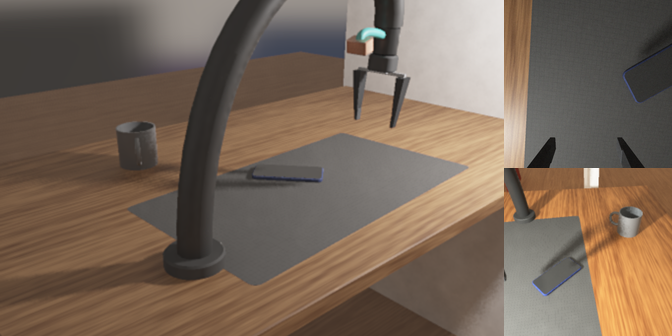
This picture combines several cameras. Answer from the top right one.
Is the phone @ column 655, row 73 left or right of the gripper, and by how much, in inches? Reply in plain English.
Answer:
Measured left/right from the fingertips, the phone @ column 655, row 73 sits 4.9 inches right.
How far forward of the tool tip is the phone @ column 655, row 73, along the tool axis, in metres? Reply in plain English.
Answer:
Measured along the approach axis, the fingertips are short of the phone @ column 655, row 73 by 0.118 metres.
